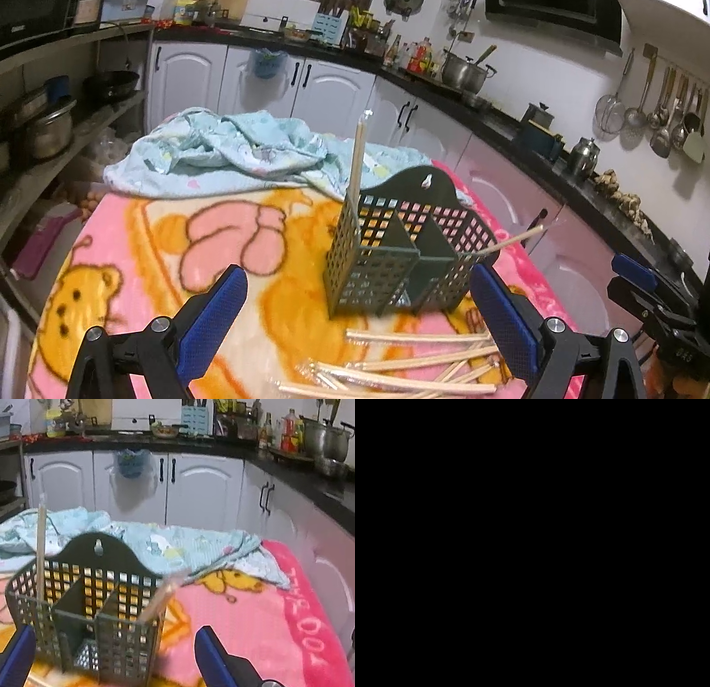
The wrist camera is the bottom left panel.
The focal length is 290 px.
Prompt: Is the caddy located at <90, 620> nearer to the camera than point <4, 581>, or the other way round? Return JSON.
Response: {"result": "caddy located at <90, 620>"}

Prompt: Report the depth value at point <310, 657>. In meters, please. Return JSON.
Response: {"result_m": 0.362}

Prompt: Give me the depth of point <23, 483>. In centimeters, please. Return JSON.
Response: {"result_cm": 146.8}

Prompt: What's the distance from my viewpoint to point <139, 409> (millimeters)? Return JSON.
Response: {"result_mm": 1854}

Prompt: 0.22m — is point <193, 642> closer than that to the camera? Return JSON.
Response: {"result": false}

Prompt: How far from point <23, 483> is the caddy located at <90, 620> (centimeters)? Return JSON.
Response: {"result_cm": 150.9}

